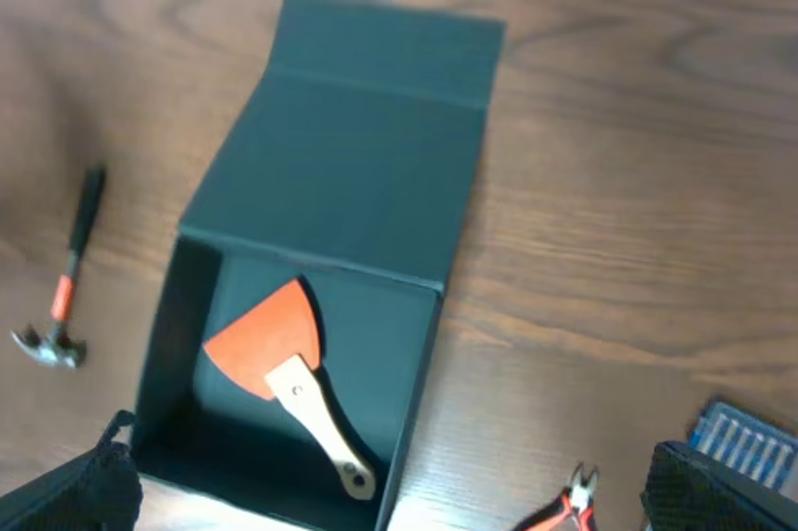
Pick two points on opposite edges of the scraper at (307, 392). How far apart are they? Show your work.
True span ≈ 17.4 cm
Edge pixels: (249, 312), (376, 485)
Span in pixels = √((376 − 249)² + (485 − 312)²) = 215 px
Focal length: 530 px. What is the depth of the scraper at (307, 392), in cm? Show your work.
Distance from the camera = focal length × true span ÷ span in pixels = 530 × 17.4 ÷ 215 = 42.9 cm
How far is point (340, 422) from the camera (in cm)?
44.2
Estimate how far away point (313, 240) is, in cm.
37.9
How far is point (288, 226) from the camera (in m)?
0.386
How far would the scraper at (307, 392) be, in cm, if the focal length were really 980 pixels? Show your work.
Distance from the camera = focal length × true span ÷ span in pixels = 980 × 17.4 ÷ 215 = 79.3 cm
